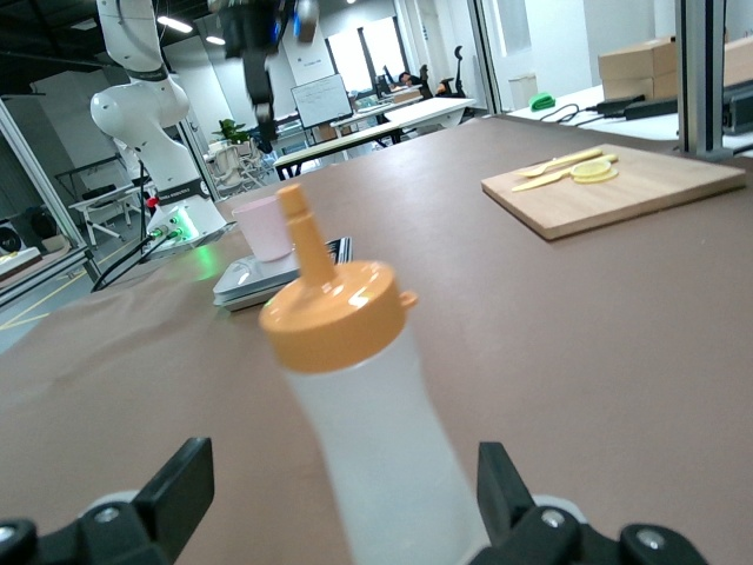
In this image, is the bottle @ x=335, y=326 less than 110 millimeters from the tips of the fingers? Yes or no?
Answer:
Yes.
